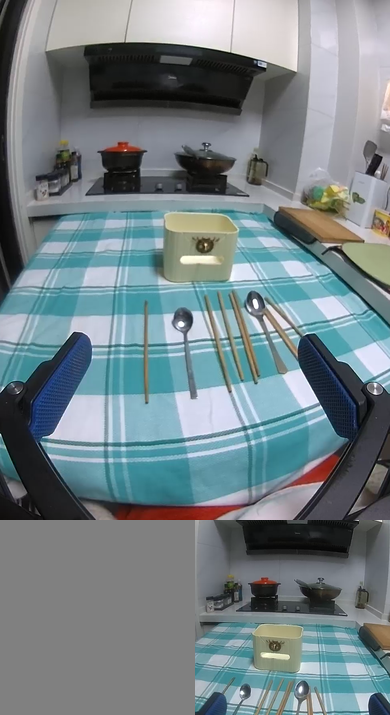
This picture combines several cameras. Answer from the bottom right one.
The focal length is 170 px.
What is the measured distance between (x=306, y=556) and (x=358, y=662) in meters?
1.133

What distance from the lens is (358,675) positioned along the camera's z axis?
20.79 inches

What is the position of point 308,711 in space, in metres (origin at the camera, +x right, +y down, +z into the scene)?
(0.038, 0.227, 0.374)

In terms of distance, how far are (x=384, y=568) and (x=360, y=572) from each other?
433 mm

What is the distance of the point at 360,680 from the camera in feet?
1.635

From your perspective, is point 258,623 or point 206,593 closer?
point 258,623

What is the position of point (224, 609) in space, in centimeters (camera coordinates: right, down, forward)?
(-50.5, -7.1, 120.9)

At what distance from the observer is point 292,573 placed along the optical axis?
4.998ft

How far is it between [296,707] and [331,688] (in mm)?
130

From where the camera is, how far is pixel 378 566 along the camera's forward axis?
3.773ft

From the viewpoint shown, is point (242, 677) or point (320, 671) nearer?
point (242, 677)

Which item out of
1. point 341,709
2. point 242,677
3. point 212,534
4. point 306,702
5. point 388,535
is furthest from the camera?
point 212,534

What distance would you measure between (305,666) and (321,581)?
830 mm

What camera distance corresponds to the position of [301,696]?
0.420 m

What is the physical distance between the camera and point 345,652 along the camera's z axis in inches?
27.49

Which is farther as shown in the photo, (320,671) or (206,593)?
(206,593)

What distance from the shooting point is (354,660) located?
2.080 feet

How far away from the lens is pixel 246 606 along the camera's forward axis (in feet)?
4.110

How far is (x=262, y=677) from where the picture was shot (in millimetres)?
514

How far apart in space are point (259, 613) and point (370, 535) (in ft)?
3.752

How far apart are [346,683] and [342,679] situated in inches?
0.84

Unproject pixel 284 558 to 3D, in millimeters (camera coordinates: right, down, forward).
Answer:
(-77, -532, 1496)

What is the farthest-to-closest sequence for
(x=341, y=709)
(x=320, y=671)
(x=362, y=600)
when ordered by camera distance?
1. (x=362, y=600)
2. (x=320, y=671)
3. (x=341, y=709)
